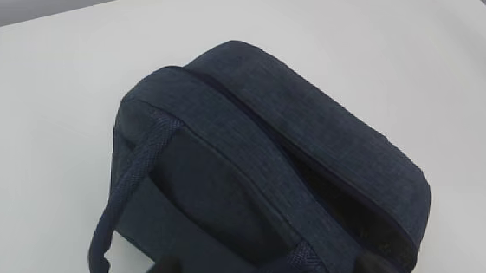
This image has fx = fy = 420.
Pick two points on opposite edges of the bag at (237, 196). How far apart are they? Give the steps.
True size ≈ 22.8 cm
Edge pixels: (114, 147), (412, 266)
Apparent size = √((412 − 114)² + (266 − 147)²) = 321 px
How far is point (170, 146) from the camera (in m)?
0.261
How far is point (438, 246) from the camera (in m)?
0.470
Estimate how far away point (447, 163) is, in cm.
53.2
